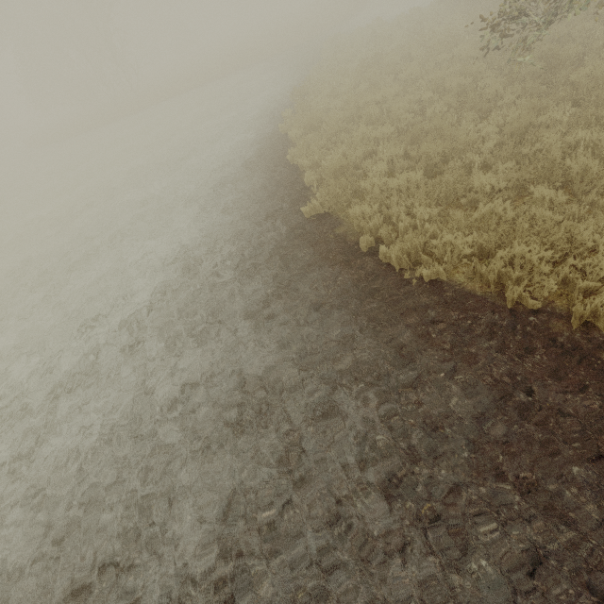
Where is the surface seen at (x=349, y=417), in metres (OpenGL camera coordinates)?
(0.59, -1.44, -3.75)

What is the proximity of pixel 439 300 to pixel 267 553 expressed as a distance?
3.78 m

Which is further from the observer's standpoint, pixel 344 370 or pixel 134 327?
pixel 134 327

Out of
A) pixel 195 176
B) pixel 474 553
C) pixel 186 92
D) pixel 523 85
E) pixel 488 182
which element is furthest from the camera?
pixel 186 92

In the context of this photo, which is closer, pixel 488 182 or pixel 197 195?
pixel 488 182

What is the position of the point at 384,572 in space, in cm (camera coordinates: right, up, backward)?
(75, -246, -275)

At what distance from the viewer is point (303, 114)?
34.5 feet

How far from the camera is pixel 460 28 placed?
40.2 ft

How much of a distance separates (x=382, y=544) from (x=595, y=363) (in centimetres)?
297

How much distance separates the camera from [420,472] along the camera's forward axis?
10.4 ft

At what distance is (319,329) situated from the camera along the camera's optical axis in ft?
15.7

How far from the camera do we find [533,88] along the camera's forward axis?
709 cm

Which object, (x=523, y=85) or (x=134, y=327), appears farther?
(x=523, y=85)

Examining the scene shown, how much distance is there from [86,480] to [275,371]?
3068mm

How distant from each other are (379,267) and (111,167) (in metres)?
18.5

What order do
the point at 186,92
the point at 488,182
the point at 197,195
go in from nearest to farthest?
1. the point at 488,182
2. the point at 197,195
3. the point at 186,92

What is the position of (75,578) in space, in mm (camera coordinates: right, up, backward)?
(-2617, -3207, -3496)

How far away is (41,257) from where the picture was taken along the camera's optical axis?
10.9m

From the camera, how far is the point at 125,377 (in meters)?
5.44

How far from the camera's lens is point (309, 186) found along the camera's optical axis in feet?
26.4

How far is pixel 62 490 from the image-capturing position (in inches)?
170
